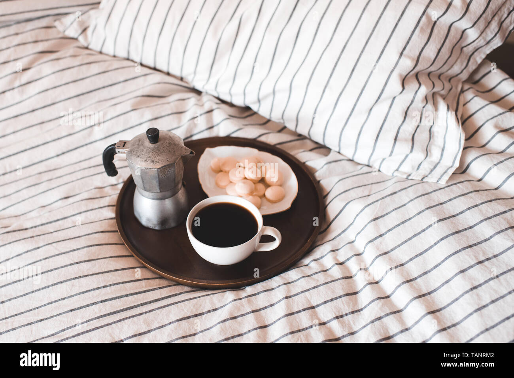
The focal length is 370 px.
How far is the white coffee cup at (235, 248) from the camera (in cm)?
55.0
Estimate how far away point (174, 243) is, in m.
0.600
